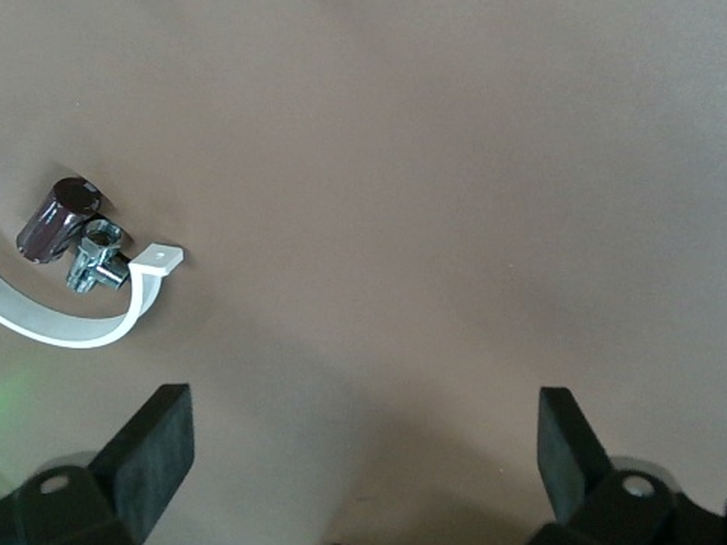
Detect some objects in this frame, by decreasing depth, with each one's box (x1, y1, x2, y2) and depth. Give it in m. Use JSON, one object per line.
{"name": "silver metal fitting", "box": [67, 218, 130, 294], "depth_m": 0.388}
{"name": "dark brown cylindrical knob", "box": [17, 177, 101, 263], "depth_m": 0.362}

